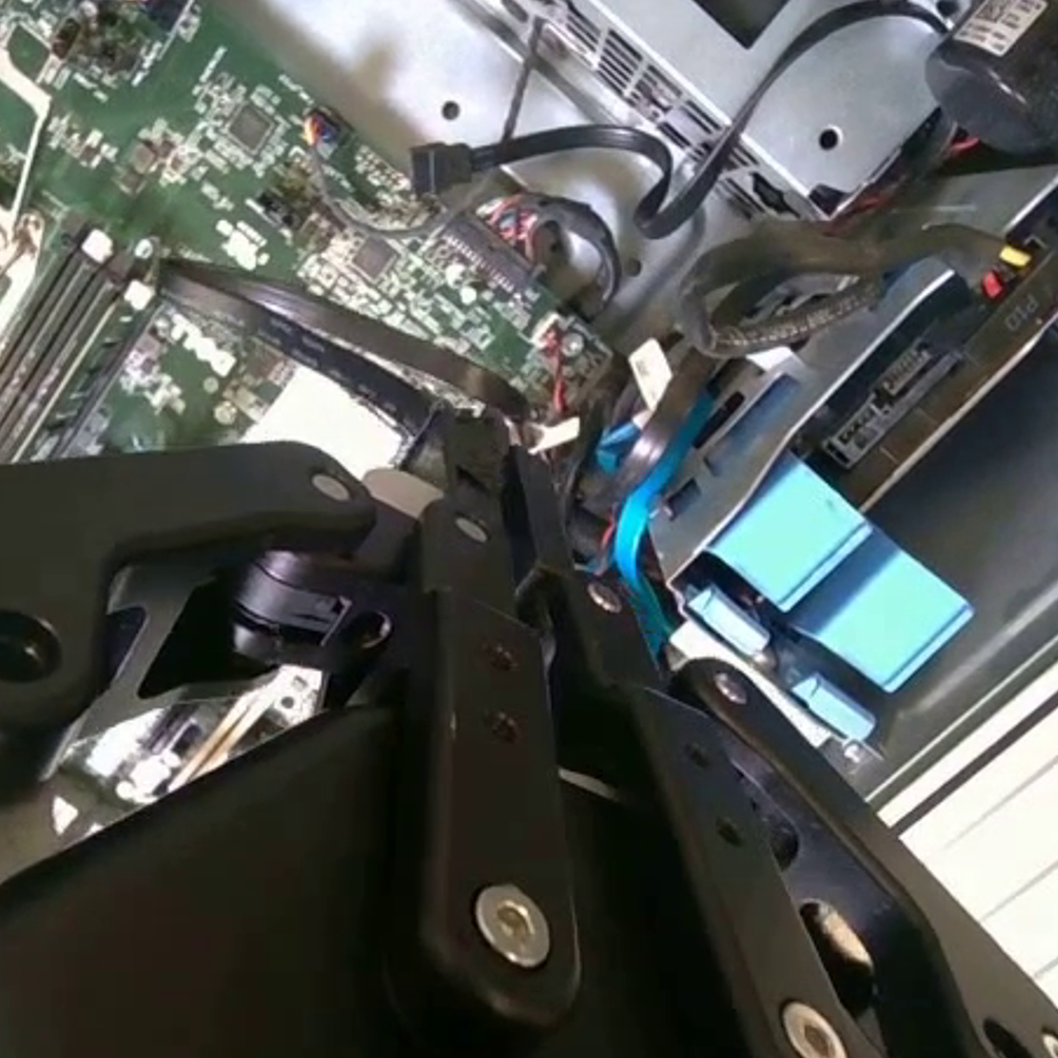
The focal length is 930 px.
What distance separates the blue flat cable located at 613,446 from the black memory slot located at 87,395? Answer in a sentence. The vector from the blue flat cable located at 613,446 to the black memory slot located at 87,395 has a length of 19.7 cm.
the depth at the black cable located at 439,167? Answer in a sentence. The camera depth at the black cable located at 439,167 is 28.3 cm.
